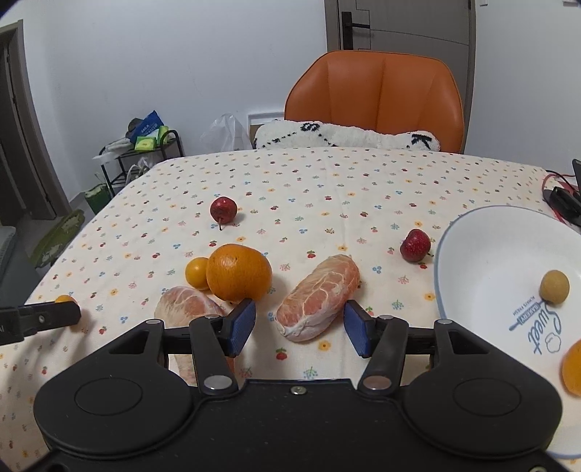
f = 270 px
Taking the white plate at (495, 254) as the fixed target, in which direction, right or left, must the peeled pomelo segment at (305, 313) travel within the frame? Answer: Right
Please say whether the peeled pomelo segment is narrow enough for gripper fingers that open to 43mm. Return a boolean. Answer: True
